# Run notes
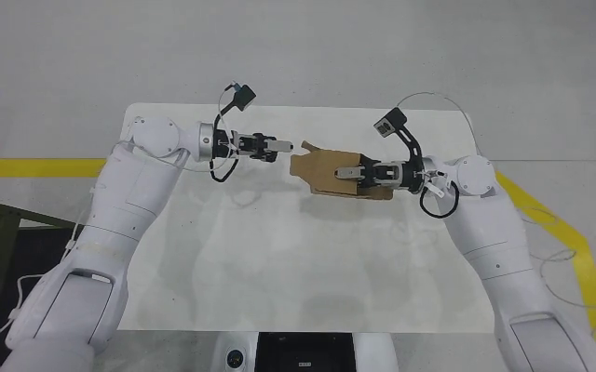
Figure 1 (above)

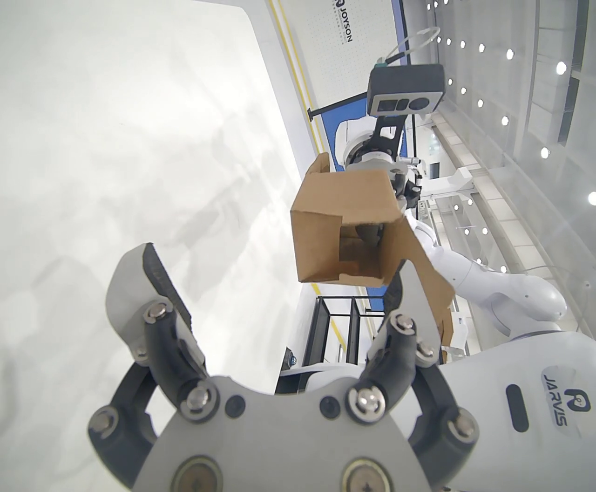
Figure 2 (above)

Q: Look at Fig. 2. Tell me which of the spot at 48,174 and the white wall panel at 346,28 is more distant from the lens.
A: That would be the white wall panel at 346,28.
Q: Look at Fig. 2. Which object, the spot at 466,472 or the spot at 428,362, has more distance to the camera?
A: That would be the spot at 466,472.
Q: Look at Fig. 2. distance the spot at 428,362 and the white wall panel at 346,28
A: About 300.5 centimetres.
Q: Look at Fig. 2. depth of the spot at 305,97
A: I'd say 259.3 centimetres.
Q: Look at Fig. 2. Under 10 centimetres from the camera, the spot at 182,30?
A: No.
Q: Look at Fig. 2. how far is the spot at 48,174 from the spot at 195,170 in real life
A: ~15.7 centimetres
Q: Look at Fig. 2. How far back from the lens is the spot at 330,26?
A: 207.3 centimetres or so.
